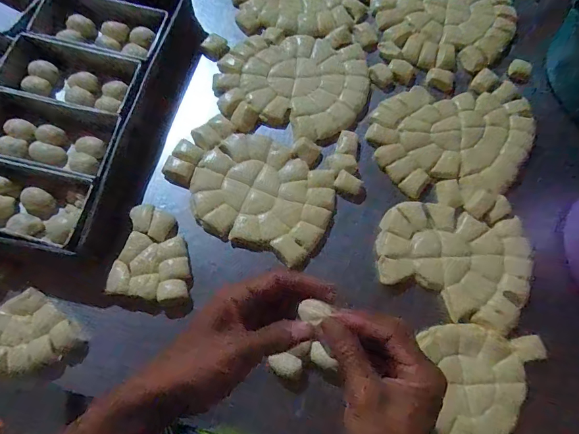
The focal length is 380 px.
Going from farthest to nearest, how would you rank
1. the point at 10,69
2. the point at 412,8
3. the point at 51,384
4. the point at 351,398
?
the point at 412,8 → the point at 10,69 → the point at 51,384 → the point at 351,398

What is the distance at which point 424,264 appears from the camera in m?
0.53

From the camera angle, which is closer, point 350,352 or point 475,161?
point 350,352

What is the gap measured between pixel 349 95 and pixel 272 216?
234mm

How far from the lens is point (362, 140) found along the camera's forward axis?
0.59 meters

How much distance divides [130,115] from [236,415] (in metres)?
0.45

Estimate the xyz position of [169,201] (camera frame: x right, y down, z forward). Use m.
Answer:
(-0.171, -0.022, 0.540)

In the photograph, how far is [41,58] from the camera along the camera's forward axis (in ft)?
1.86

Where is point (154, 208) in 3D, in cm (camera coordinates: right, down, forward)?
(-18.9, -1.2, 53.3)

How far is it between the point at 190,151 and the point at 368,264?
30.4 centimetres

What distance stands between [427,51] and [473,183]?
0.24 metres

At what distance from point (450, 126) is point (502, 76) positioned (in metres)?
0.15

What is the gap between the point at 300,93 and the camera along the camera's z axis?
1.974ft

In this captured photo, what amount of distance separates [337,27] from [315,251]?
1.259ft

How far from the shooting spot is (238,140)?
0.57 m

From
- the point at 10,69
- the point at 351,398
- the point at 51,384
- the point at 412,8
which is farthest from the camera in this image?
the point at 412,8

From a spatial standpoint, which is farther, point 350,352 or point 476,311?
point 476,311

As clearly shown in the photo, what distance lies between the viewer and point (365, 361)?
28.8 cm

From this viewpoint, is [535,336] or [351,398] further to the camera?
[535,336]

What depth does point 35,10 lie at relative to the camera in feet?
1.91

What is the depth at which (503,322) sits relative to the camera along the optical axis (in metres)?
0.51

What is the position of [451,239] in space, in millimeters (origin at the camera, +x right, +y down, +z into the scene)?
(229, 32, 543)

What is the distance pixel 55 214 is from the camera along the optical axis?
510 millimetres
